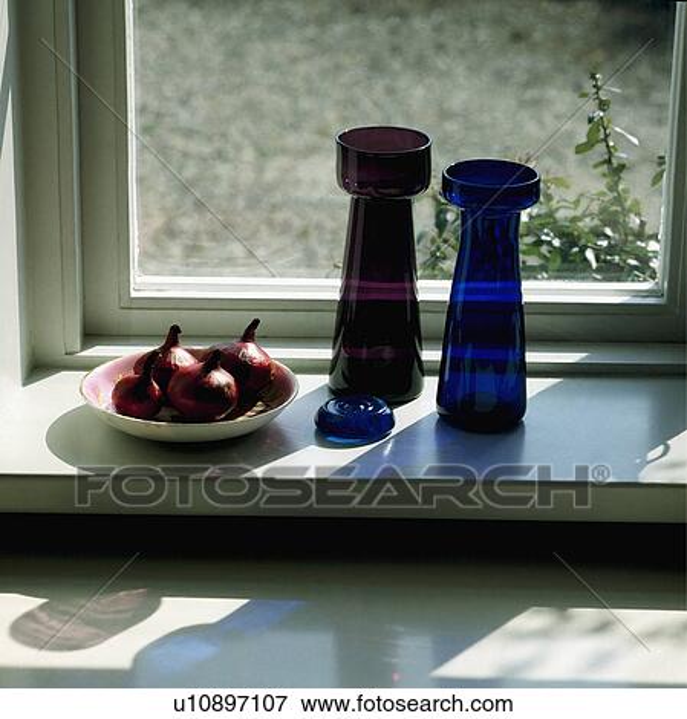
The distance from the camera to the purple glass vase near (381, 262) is six feet.
